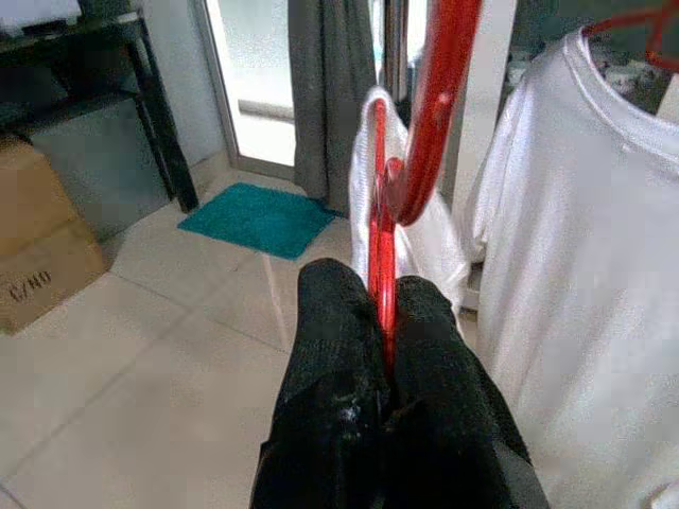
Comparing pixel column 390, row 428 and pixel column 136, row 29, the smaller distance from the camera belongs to pixel column 390, row 428.
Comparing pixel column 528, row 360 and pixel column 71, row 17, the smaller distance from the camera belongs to pixel column 528, row 360.
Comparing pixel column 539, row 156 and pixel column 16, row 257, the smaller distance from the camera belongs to pixel column 539, row 156.
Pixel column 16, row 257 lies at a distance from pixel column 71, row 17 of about 626 millimeters.
